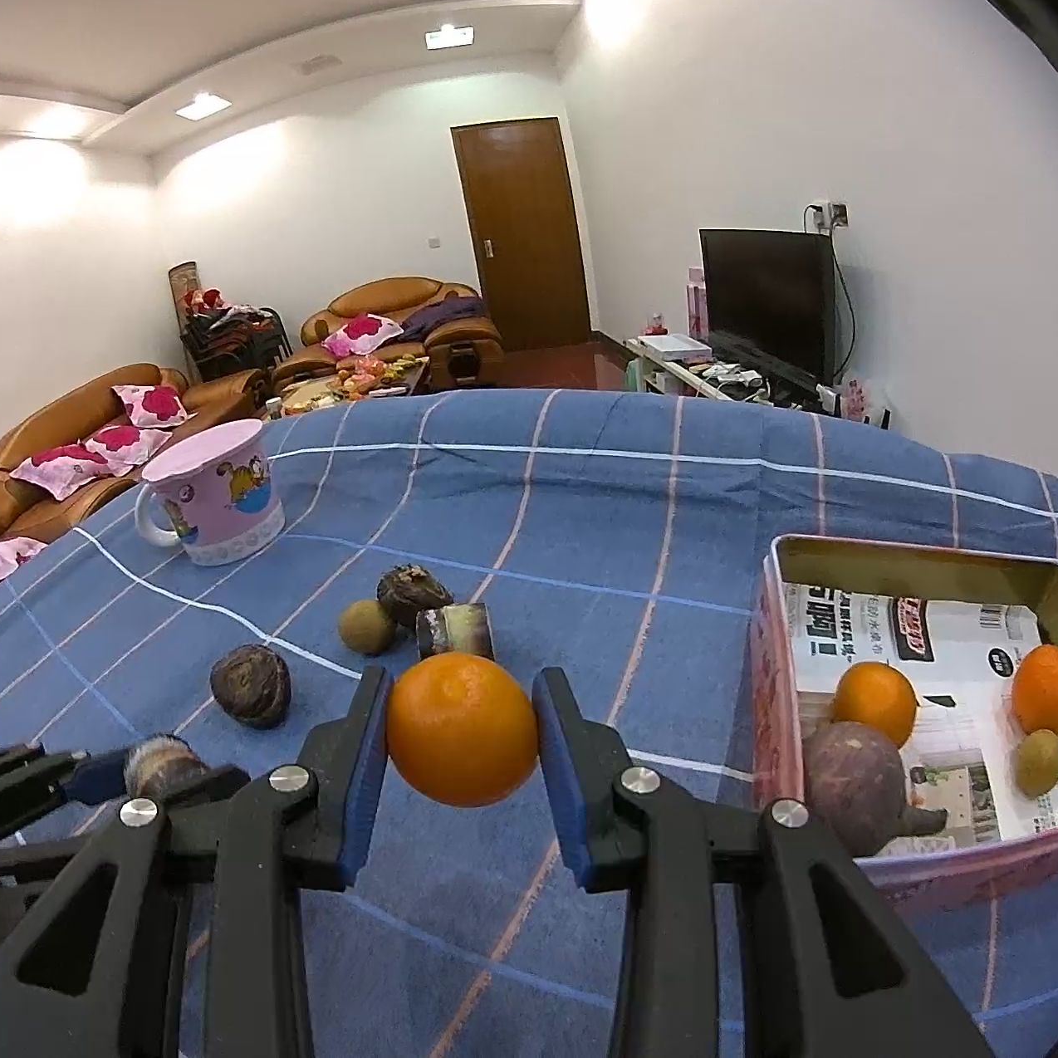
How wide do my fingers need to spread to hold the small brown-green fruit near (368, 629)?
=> 27 mm
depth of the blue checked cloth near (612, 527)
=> 283 mm
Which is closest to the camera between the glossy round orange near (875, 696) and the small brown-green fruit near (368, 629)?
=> the glossy round orange
